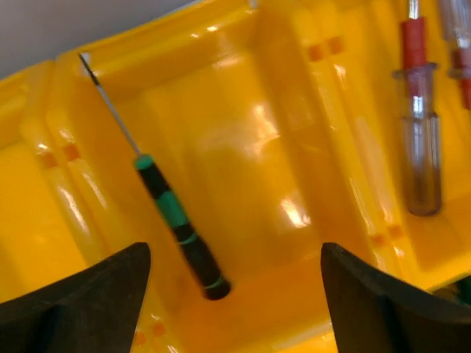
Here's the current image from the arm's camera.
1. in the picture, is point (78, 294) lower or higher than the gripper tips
Lower.
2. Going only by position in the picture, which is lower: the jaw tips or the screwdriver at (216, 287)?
The screwdriver at (216, 287).
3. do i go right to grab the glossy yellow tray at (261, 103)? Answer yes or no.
Yes.
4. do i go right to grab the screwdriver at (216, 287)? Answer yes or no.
No.
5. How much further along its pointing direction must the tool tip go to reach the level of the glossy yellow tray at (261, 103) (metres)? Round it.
0.11m.
